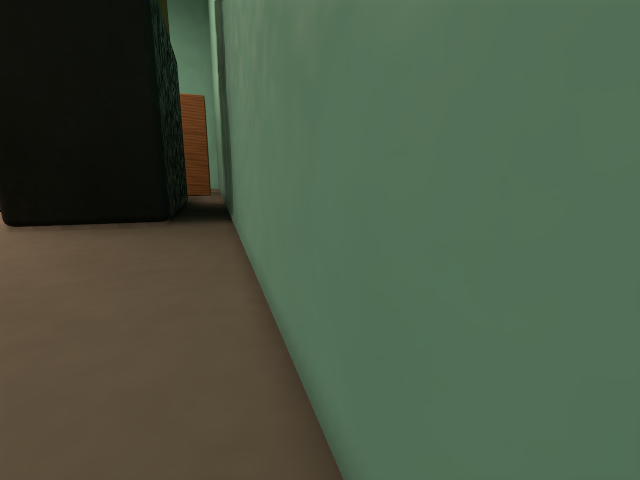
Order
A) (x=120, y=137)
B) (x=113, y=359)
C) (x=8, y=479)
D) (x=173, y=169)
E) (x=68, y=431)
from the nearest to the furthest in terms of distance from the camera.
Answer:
(x=8, y=479)
(x=68, y=431)
(x=113, y=359)
(x=120, y=137)
(x=173, y=169)

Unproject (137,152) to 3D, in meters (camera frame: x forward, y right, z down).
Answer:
(1.180, -0.706, -0.339)

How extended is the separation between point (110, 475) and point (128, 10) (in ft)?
4.67

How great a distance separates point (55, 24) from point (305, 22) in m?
1.33

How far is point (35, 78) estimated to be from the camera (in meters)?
1.04

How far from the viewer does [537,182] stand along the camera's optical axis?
0.226 ft

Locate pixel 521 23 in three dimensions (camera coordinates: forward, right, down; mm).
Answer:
(70, 47, -50)

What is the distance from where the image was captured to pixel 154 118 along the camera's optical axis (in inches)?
46.39

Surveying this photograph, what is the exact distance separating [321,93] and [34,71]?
1371mm

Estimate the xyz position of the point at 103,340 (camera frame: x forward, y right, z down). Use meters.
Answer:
(0.365, -0.259, 0.120)

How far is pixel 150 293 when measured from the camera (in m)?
0.51

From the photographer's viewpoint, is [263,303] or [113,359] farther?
[263,303]

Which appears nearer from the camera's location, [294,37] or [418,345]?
[418,345]

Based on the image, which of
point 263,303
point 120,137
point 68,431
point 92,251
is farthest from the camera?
point 120,137

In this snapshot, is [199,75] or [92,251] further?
[199,75]

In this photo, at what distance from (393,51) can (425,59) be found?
0.02 m

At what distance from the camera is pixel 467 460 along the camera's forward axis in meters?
0.09

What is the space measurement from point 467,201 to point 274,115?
300 millimetres

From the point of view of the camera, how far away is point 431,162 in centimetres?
10.2

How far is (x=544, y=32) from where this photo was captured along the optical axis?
66 millimetres

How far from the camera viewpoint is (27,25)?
1.01 meters

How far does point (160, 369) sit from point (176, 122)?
1780 mm

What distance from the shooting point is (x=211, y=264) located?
2.227 feet
